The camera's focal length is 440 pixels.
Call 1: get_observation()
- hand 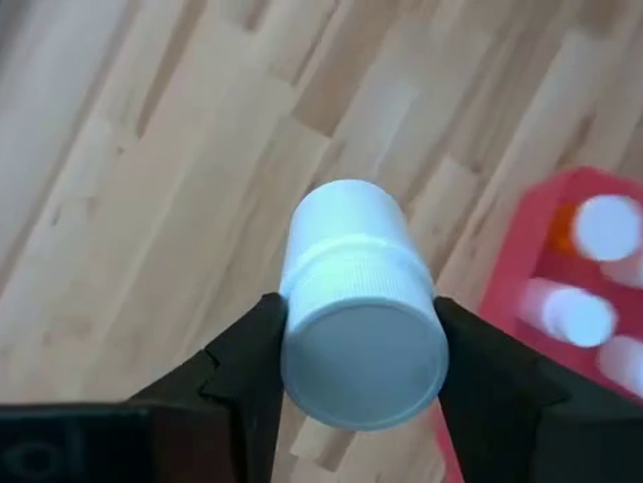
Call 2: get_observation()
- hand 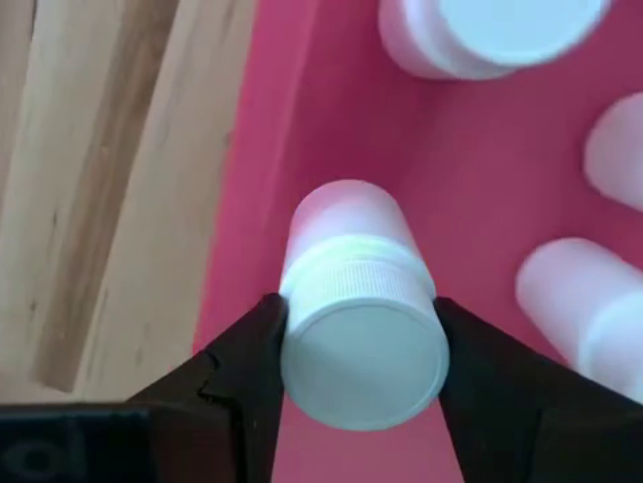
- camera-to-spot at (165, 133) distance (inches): 6.5
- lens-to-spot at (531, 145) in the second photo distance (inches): 6.5
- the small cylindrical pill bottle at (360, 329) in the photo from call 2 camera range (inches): 3.3
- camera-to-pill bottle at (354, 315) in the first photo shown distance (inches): 3.3
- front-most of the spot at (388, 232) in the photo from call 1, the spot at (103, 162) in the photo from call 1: spot at (388, 232) in the photo from call 1
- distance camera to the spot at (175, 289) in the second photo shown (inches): 7.4
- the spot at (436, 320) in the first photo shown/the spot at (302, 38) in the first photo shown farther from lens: spot at (302, 38) in the first photo shown
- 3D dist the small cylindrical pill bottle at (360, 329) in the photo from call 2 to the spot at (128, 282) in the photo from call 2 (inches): 5.4
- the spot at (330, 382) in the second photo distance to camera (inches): 3.5
